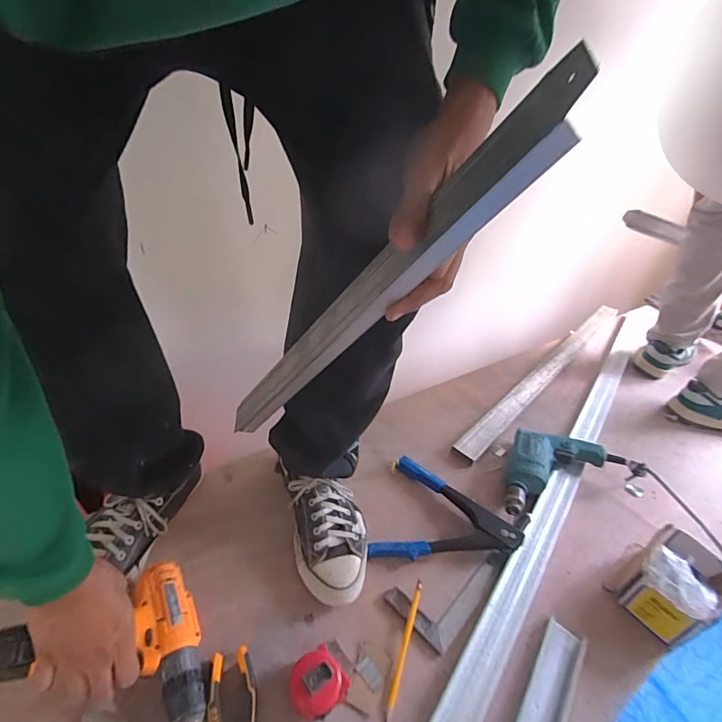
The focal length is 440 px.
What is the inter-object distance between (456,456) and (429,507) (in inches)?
4.89

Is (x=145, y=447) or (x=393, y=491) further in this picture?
(x=393, y=491)

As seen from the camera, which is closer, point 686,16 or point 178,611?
point 178,611

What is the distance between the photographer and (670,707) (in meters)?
1.14

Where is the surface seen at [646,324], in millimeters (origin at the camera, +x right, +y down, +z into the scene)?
(992, -128, 1539)

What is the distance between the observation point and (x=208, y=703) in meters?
0.50

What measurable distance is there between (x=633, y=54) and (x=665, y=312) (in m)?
0.79

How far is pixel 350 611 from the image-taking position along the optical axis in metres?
0.62

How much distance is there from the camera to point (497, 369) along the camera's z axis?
45.62 inches

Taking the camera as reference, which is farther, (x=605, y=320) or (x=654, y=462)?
(x=605, y=320)

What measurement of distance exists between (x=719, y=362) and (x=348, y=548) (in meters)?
0.97

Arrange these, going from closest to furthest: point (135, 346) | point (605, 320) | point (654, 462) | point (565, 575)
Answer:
point (135, 346) → point (565, 575) → point (654, 462) → point (605, 320)

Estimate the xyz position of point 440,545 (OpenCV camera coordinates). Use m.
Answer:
(0.131, 0.302, 0.726)

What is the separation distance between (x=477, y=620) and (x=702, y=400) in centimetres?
78.6

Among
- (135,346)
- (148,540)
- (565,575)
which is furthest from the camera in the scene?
(565,575)

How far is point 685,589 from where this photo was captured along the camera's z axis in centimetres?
62.9

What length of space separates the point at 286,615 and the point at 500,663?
11.31 inches

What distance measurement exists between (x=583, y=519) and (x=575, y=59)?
780 mm

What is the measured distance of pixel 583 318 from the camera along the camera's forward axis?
1740 millimetres

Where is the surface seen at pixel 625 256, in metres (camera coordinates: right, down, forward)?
(1.018, -0.404, 1.707)

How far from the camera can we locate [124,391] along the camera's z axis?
0.53 metres

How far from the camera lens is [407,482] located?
0.82m

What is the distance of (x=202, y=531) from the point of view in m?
0.69
